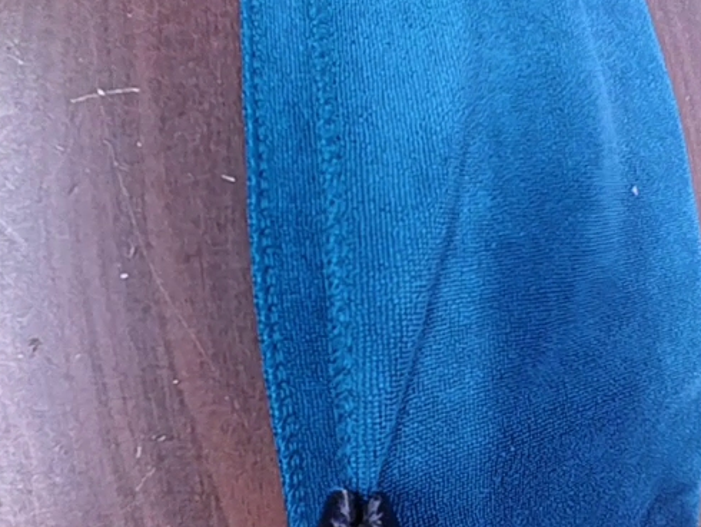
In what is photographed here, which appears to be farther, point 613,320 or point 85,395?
point 613,320

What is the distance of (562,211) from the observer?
13.2 centimetres

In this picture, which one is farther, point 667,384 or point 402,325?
point 667,384

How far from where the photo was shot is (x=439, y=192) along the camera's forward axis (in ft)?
0.40

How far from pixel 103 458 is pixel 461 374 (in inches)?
3.66

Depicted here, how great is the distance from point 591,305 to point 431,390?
5.8 cm

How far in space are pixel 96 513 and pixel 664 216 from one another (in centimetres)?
19.7

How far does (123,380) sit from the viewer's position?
105 millimetres

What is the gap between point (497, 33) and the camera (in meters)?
0.13

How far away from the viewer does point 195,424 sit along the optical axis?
0.11 meters

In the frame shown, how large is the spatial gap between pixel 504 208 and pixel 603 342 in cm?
5.3

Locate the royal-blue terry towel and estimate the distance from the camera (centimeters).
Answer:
(488,241), 12.5 centimeters

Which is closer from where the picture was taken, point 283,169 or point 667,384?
point 283,169

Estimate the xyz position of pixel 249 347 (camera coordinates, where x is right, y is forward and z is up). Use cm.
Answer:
(-2.4, 11.3, -2.0)

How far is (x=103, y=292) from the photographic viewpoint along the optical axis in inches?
4.15

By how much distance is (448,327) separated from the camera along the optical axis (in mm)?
120

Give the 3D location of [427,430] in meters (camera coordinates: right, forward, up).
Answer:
(0.019, 0.117, -0.042)

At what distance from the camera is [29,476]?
98mm
